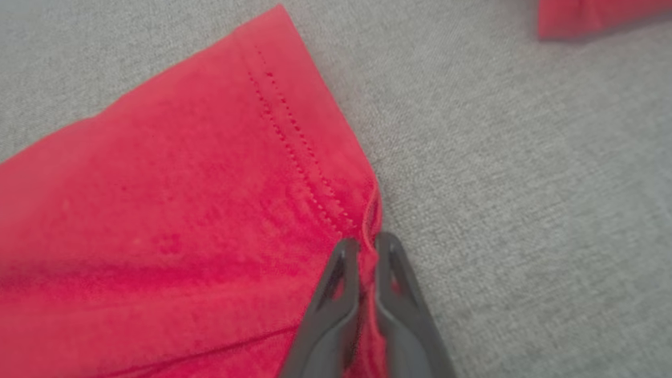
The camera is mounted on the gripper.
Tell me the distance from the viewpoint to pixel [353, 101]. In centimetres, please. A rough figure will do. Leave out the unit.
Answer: 13
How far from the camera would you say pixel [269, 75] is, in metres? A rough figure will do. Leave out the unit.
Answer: 0.12
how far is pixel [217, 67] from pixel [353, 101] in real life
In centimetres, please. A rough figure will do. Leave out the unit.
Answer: 4
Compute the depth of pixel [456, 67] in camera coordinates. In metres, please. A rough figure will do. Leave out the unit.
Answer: 0.12
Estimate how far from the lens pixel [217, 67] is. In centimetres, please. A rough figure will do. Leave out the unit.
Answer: 12
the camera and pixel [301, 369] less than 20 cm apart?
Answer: yes
